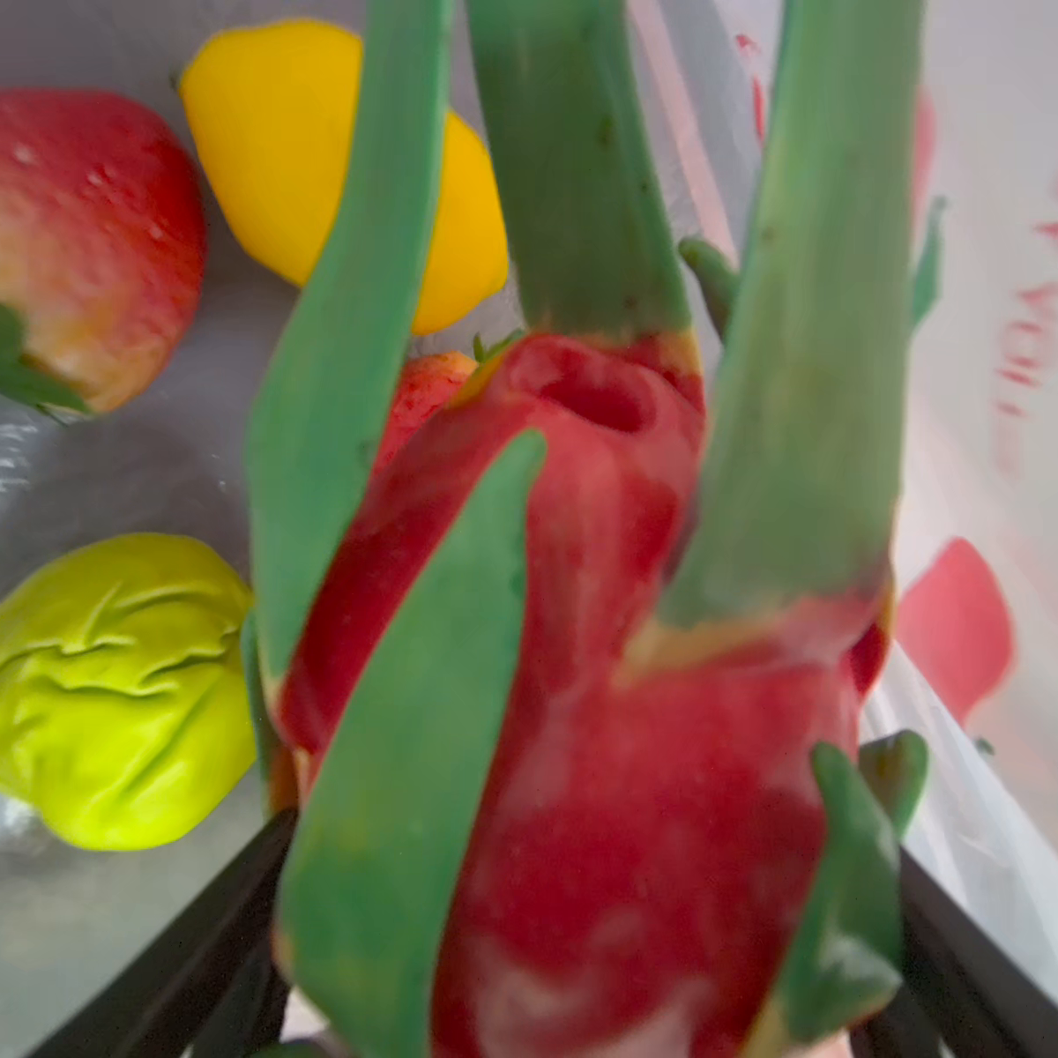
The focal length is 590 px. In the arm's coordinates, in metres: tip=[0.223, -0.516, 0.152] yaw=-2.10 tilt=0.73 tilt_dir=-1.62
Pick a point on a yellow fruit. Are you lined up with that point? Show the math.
Yellow fruit: at (272, 78)
Where the gripper would land if lowered straight down: (557, 851)
Offset right in the picture ≈ -0.012 m
Offset up in the picture ≈ 0.138 m
Picture right, in the arm's axes = (cos(yaw), sin(yaw)) = (cos(-2.10), sin(-2.10)) = (-0.505, -0.863)
Picture up, in the arm's axes = (-sin(yaw), cos(yaw)) = (0.863, -0.505)
Move = offset right × picture right + offset up × picture up = -0.012 × (-0.505, -0.863) + 0.138 × (0.863, -0.505) = (0.125, -0.059) m
Target = tip + move = (0.223, -0.516) + (0.125, -0.059) = (0.348, -0.575) m
Distance to move = √(0.125² + (-0.059)²) = 0.138 m
Lined up (within 0.02 m)? 0.138 ≥ 0.02, so no
